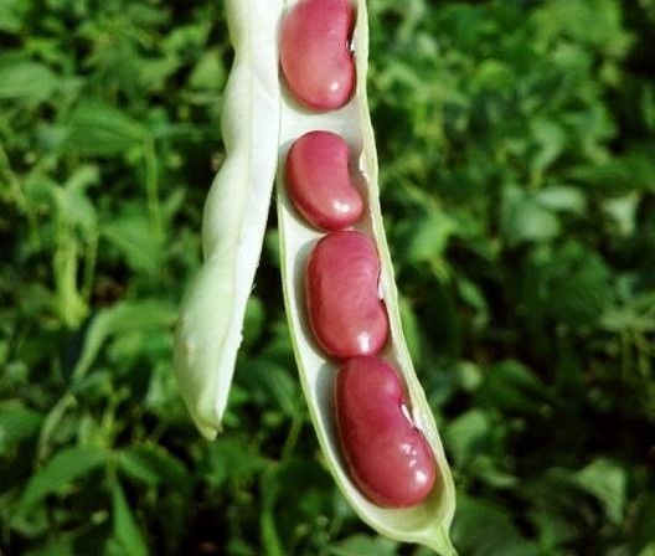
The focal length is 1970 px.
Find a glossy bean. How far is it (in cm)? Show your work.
Pixel: (381, 436)
Edges: (352, 359), (407, 505)
Apparent size = √((407 - 352)² + (505 - 359)²) = 156 px
Real size ≈ 1.7 cm
Distance = focal length × real size / apparent size = 1970 × 1.7 / 156 = 21.5 cm
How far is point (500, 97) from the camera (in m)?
0.320
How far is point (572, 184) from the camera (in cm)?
32.8
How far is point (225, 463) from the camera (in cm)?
27.4
